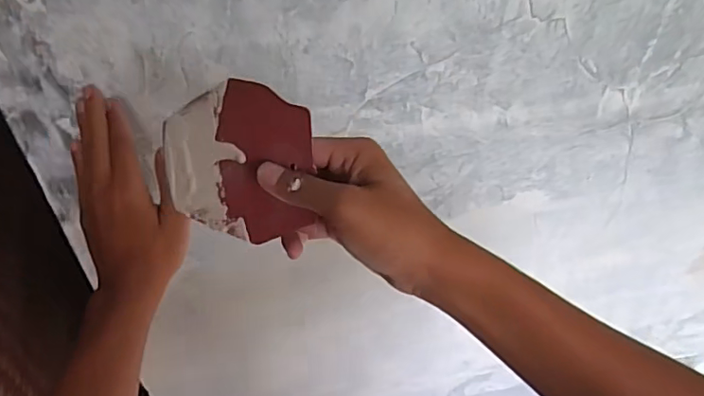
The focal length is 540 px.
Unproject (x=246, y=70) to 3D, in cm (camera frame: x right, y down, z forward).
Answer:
(-9.3, -11.3, 47.8)

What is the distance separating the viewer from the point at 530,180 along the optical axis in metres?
0.654

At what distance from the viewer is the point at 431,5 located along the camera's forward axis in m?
0.476

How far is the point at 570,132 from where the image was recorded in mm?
618

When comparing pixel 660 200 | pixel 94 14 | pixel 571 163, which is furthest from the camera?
pixel 660 200

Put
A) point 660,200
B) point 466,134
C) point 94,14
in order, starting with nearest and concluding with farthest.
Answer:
point 94,14, point 466,134, point 660,200

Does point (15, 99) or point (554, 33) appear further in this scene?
point (554, 33)

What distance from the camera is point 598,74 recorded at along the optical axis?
1.869ft

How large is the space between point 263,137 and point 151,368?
48.2 centimetres

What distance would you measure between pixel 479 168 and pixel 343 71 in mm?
213

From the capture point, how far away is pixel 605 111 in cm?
60.6

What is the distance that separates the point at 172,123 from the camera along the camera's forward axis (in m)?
0.343

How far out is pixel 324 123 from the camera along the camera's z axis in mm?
528

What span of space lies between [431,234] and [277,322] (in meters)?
0.480

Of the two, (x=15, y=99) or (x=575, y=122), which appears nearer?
(x=15, y=99)

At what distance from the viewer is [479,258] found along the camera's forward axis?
312 millimetres

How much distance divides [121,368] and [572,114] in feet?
1.672

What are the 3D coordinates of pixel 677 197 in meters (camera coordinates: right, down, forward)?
(0.444, -0.001, 0.737)

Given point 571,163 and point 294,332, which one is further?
point 294,332

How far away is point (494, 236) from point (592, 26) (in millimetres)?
279

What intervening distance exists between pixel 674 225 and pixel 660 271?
0.369 feet

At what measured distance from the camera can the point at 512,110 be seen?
577mm

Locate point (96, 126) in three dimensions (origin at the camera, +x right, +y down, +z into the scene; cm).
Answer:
(-20.8, -5.8, 43.8)
